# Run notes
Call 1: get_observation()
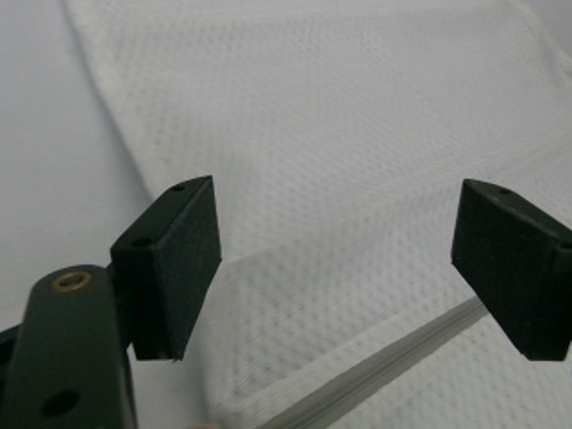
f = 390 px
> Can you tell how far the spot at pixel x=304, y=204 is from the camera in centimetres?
19.9
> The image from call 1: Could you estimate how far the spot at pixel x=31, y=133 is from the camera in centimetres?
18.5
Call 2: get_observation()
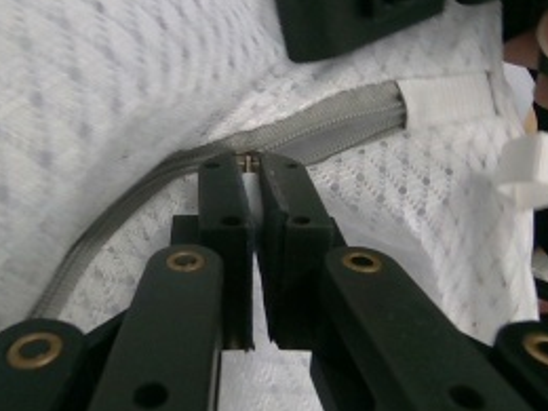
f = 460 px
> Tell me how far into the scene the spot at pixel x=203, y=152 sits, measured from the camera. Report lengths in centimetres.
11.7
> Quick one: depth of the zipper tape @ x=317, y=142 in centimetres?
12.5
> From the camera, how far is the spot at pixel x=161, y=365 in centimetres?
5.4
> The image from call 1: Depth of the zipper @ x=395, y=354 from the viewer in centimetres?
16.9
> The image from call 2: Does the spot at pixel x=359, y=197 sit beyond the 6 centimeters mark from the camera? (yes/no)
yes
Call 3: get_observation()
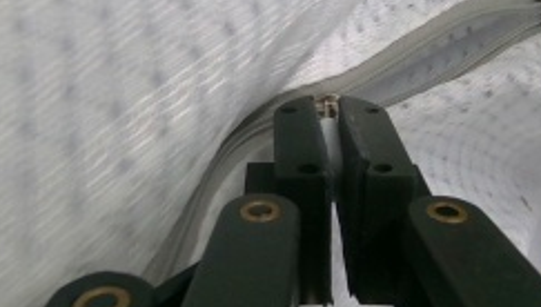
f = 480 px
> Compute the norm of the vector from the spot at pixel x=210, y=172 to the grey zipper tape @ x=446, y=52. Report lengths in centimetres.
7.0
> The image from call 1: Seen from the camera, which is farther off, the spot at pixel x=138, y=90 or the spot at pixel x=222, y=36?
spot at pixel x=222, y=36
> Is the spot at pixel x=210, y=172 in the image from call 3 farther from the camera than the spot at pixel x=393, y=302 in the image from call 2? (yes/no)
yes
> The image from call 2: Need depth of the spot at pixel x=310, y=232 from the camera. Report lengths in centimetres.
8.2
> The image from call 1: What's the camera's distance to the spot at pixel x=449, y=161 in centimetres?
23.8
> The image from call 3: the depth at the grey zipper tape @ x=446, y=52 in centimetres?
12.3
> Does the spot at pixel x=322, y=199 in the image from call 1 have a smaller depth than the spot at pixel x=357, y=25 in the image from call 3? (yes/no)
no
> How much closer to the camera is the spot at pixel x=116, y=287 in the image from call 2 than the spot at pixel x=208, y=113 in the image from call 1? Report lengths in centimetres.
12.1
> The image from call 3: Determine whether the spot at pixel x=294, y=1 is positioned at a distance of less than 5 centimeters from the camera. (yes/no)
no
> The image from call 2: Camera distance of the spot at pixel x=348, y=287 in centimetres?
7.0
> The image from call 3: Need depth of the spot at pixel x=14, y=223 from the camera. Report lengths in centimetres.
8.9
